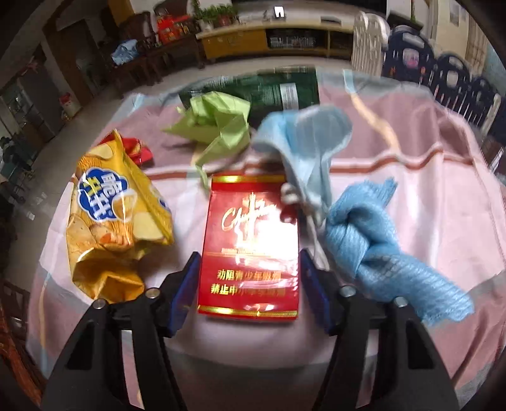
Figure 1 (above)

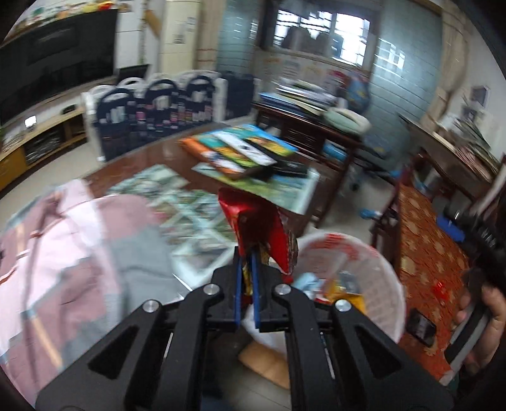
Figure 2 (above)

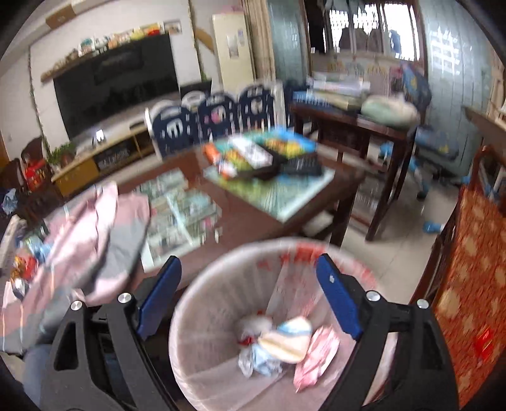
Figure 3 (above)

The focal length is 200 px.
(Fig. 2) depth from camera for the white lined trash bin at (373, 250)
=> 34.9 centimeters
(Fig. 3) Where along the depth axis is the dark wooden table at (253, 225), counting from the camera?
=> 35.3 centimeters
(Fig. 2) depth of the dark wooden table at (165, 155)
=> 55.0 centimeters
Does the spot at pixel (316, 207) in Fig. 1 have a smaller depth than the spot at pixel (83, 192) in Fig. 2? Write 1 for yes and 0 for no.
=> 1
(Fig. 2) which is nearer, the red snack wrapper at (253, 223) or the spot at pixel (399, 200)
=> the red snack wrapper at (253, 223)
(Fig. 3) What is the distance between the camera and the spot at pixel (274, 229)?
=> 34.1 centimeters
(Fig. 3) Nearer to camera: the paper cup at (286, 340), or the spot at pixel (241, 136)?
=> the paper cup at (286, 340)
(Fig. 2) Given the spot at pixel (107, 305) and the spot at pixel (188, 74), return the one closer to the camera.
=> the spot at pixel (107, 305)
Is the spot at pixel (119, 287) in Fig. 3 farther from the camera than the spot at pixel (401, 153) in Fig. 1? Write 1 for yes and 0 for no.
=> 1
